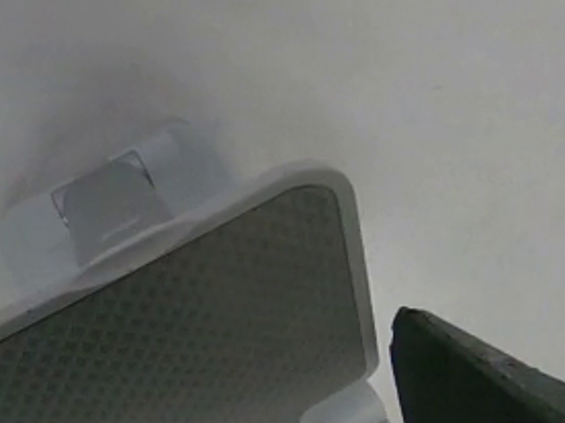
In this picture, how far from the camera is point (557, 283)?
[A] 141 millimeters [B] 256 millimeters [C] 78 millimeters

B

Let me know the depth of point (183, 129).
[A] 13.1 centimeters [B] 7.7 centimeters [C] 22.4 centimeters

C

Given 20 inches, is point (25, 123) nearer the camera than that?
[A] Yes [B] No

A

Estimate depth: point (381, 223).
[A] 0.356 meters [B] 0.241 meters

B

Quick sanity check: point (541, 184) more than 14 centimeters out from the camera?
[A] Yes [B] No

A

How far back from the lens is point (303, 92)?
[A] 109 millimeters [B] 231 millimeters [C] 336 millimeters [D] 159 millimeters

B

